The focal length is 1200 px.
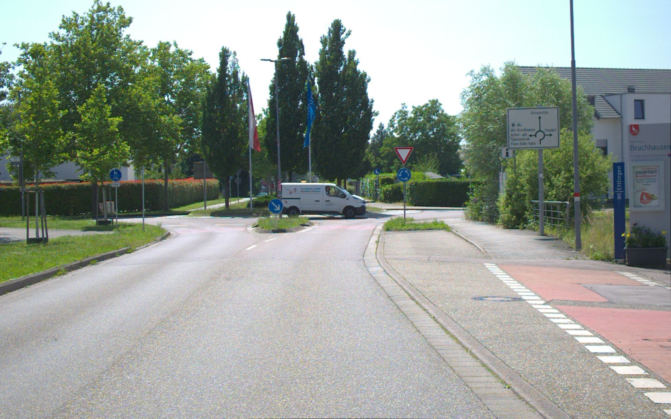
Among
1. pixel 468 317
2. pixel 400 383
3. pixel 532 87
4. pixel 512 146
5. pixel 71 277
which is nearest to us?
pixel 400 383

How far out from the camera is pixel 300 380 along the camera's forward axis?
9.69m

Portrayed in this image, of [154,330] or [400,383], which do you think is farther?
[154,330]

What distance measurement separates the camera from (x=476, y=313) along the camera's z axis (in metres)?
15.0

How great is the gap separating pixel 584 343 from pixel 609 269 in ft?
44.2

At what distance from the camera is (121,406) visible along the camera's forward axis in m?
8.55

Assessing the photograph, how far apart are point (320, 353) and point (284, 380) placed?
166cm

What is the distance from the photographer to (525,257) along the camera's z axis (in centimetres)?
2805

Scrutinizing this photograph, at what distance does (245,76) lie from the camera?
73.2 meters

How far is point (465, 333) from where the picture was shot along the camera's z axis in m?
12.9

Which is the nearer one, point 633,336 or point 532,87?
point 633,336

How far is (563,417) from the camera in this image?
318 inches

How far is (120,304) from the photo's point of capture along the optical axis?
16844 millimetres

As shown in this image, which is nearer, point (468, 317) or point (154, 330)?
point (154, 330)

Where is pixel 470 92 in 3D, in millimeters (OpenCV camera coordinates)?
(5944, -4862, 51682)

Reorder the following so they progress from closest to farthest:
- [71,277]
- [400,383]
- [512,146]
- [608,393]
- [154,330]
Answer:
[608,393] < [400,383] < [154,330] < [71,277] < [512,146]

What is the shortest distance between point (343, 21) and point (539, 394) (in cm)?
6510

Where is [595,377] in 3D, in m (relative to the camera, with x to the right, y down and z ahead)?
(2.15, 1.41, 9.81)

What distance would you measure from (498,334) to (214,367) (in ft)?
11.9

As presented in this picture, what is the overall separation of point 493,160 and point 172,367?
134 feet

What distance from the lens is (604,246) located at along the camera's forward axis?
2953cm

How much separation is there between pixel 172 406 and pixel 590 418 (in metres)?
2.91

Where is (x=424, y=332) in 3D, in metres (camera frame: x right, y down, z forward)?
(1.00, 1.39, 13.15)
